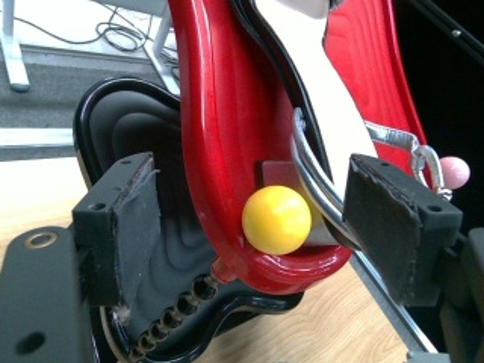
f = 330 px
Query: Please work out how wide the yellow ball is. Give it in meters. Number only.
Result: 0.03
